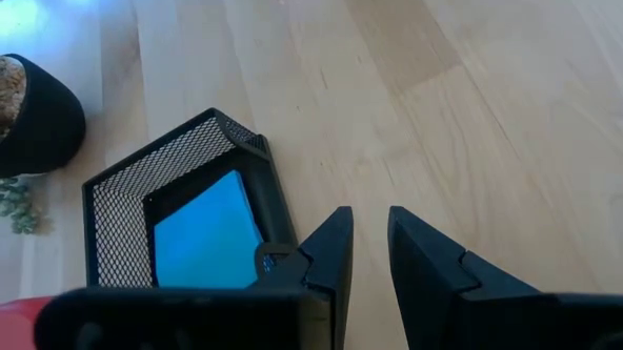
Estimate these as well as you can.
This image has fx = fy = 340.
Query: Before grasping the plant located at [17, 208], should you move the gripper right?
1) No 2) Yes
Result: 1) No
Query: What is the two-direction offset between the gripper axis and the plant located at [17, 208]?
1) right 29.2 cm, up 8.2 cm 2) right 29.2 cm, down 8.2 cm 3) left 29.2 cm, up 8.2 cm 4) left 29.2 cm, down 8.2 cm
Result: 4) left 29.2 cm, down 8.2 cm
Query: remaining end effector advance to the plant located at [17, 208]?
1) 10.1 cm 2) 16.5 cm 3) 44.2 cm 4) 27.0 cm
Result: 2) 16.5 cm
